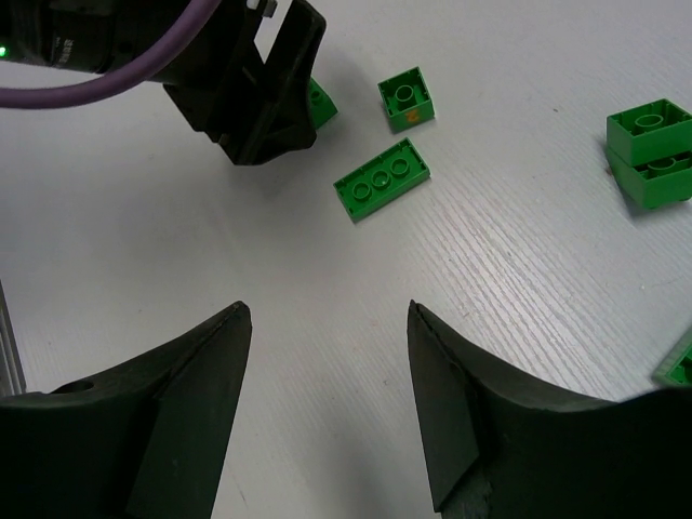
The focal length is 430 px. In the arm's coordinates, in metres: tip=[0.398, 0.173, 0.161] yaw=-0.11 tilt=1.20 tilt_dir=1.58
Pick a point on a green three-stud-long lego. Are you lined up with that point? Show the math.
Green three-stud-long lego: pixel (382, 180)
Going straight down, the gripper lands at: (399, 350)
Offset right in the image: about -0.007 m
Offset up in the image: about 0.122 m
Image right, in the arm's axes = (cos(yaw), sin(yaw)) = (cos(-0.11), sin(-0.11)) = (0.994, -0.110)
Image up, in the arm's axes = (-sin(yaw), cos(yaw)) = (0.110, 0.994)
Move = offset right * image right + offset up * image up = -0.007 * (0.994, -0.110) + 0.122 * (0.110, 0.994) = (0.006, 0.122) m
New position = tip + move = (0.398, 0.173) + (0.006, 0.122) = (0.404, 0.295) m
Length of the move = sqrt(0.006^2 + 0.122^2) = 0.122 m
Lined up (within 0.02 m)? 0.122 >= 0.02, so no
